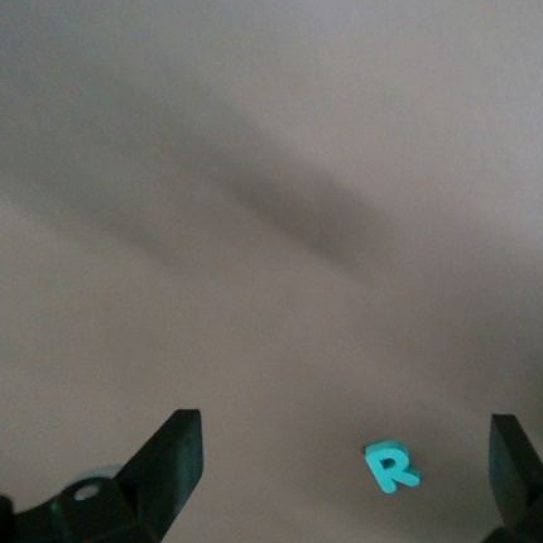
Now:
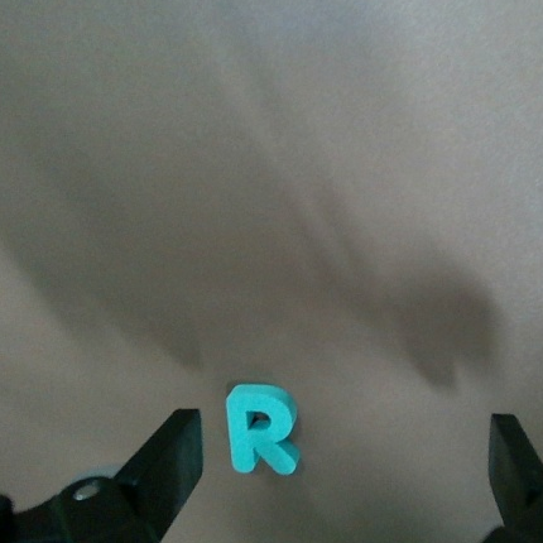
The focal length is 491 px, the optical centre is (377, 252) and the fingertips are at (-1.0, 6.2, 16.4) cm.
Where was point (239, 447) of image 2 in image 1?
[382, 479]
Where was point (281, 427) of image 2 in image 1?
[402, 463]
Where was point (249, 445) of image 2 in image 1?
[388, 477]
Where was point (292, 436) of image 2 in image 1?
[410, 463]
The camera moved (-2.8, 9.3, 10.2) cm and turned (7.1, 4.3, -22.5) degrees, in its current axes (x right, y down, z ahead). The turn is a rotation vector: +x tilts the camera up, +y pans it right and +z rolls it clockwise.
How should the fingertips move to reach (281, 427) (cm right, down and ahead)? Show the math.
Same point in image 1: (402, 463)
Lens distortion: small
Without the rotation = (402, 463) rotated by (-7.1, -4.3, 22.5) degrees = (266, 525)
Shift in y = 525 − 427 = 98 px
Pixels from centre = 525 − 252 = 273 px
Depth = (focal length × move down − pixels from centre × move ahead) ÷ shift = (491 × 9.3 − 273 × 10.2) ÷ 98 = (4566.3 − 2784.6) ÷ 98 = 1781.7 ÷ 98 = 18.2 cm
Right of the camera = (x − centre x) × depth ÷ focal length = (281 − 377) × 18.2 ÷ 491 = -3.6 cm
Down from the camera = (y − centre y) × depth ÷ focal length = (427 − 252) × 18.2 ÷ 491 = 6.5 cm
Offset = (right, down, depth) − fingertips = (-3.6, 6.5, 18.2) − (-1.0, 6.2, 16.4) = (-2.6, 0.3, 1.8) cm
Between the fingers? no
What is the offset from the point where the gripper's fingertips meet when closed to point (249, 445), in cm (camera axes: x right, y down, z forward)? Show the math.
Same point in image 1: (388, 477)
Lens distortion: small
Without the rotation = (388, 477) rotated by (-7.1, -4.3, 22.5) degrees = (245, 534)
Shift in y = 534 − 445 = 89 px
Pixels from centre = 534 − 252 = 282 px
Depth = (focal length × move down − pixels from centre × move ahead) ÷ shift = (491 × 9.3 − 282 × 10.2) ÷ 89 = (4566.3 − 2876.4) ÷ 89 = 1689.9 ÷ 89 = 19.0 cm
Right of the camera = (x − centre x) × depth ÷ focal length = (249 − 377) × 19.0 ÷ 491 = -5.0 cm
Down from the camera = (y − centre y) × depth ÷ focal length = (445 − 252) × 19.0 ÷ 491 = 7.5 cm
Offset = (right, down, depth) − fingertips = (-5.0, 7.5, 19.0) − (-1.0, 6.2, 16.4) = (-4.0, 1.3, 2.6) cm
Between the fingers? no
